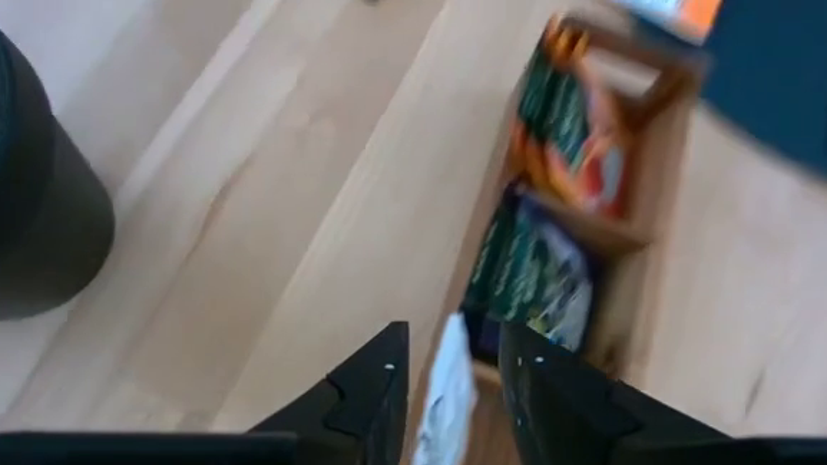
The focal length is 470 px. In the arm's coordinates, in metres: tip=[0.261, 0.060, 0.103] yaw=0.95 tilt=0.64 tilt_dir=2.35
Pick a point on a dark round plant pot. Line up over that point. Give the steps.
Dark round plant pot: pixel (17, 187)
Going straight down, the gripper lands at: (436, 355)
Error right in the image ≈ -0.126 m
Error up in the image ≈ 0.049 m
Image right, in the arm's axes = (cos(yaw), sin(yaw)) = (cos(0.95), sin(0.95)) = (0.582, 0.813)
Image up, in the arm's axes = (-sin(yaw), cos(yaw)) = (-0.813, 0.582)
Move = error right × image right + error up × image up = -0.126 × (0.582, 0.813) + 0.049 × (-0.813, 0.582) = (-0.113, -0.074) m
New position = tip + move = (0.261, 0.060) + (-0.113, -0.074) = (0.148, -0.014) m
Distance to move = √((-0.113)² + (-0.074)²) = 0.135 m
Lined up already (within 0.02 m)? 0.135 ≥ 0.02, so no
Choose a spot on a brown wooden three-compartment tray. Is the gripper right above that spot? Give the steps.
Brown wooden three-compartment tray: pixel (582, 215)
Going straight down, the gripper lands at: (436, 355)
Error right in the image ≈ 0.070 m
Error up in the image ≈ 0.062 m
Image right, in the arm's axes = (cos(yaw), sin(yaw)) = (cos(0.95), sin(0.95)) = (0.582, 0.813)
Image up, in the arm's axes = (-sin(yaw), cos(yaw)) = (-0.813, 0.582)
Move = error right × image right + error up × image up = 0.070 × (0.582, 0.813) + 0.062 × (-0.813, 0.582) = (-0.010, 0.093) m
New position = tip + move = (0.261, 0.060) + (-0.010, 0.093) = (0.251, 0.153) m
Distance to move = √((-0.010)² + 0.093²) = 0.094 m
Lined up (within 0.02 m)? 0.094 ≥ 0.02, so no
